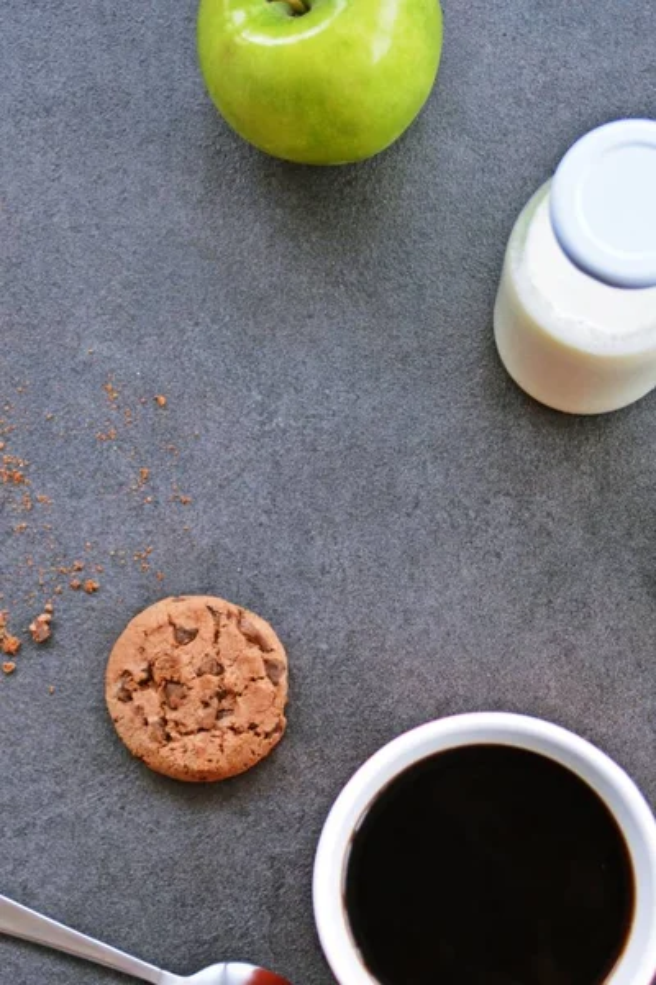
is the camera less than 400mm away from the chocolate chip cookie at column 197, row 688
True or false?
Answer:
false
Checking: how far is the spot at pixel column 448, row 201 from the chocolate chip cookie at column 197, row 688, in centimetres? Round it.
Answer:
Estimated: 18cm.
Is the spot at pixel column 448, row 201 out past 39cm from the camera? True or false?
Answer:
true
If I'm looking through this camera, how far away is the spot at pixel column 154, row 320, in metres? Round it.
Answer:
Roughly 0.66m from the viewpoint.
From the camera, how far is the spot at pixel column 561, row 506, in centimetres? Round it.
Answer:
Looks like 65cm.
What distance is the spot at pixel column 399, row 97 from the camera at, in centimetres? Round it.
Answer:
Close to 61cm.
